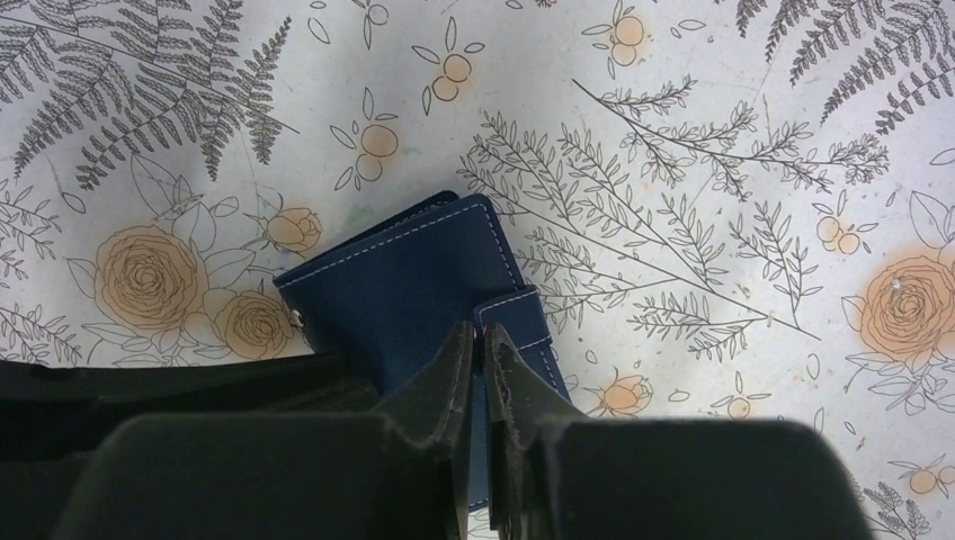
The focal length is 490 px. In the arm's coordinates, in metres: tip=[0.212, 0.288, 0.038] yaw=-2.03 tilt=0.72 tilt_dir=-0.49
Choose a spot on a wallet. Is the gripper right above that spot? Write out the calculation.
Wallet: at (422, 275)
Going straight down, the gripper lands at: (478, 310)
Gap right in the picture ≈ -0.018 m
Gap up in the picture ≈ 0.017 m
Picture right, in the arm's axes = (cos(yaw), sin(yaw)) = (cos(-2.03), sin(-2.03)) = (-0.443, -0.896)
Picture up, in the arm's axes = (-sin(yaw), cos(yaw)) = (0.896, -0.443)
Move = gap right × picture right + gap up × picture up = -0.018 × (-0.443, -0.896) + 0.017 × (0.896, -0.443) = (0.023, 0.009) m
New position = tip + move = (0.212, 0.288) + (0.023, 0.009) = (0.235, 0.297) m
Distance to move = √(0.023² + 0.009²) = 0.025 m
Lined up (within 0.02 m)? 0.025 ≥ 0.02, so no
